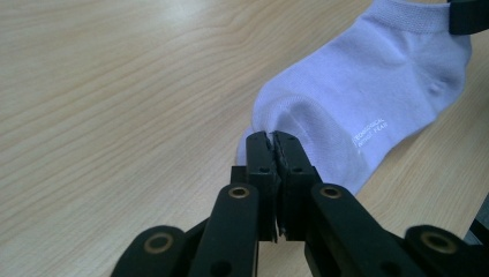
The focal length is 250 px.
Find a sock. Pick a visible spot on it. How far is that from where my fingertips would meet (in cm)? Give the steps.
Where the fingertips would meet: at (265, 155), depth ≈ 11.4 cm
Sock: at (359, 96), depth ≈ 15.0 cm
Forward = object depth - fingertip depth = 15.0 - 11.4 = 3.6 cm
Right of the fingertips ≈ 5.9 cm
Down from the fingertips ≈ -3.3 cm
Total distance = sqrt(forward^2 + right^2 + down^2) = sqrt(3.6^2 + 5.9^2 + (-3.3)^2) = 7.7 cm
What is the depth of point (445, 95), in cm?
17.0
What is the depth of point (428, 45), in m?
0.161
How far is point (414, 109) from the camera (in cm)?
15.8
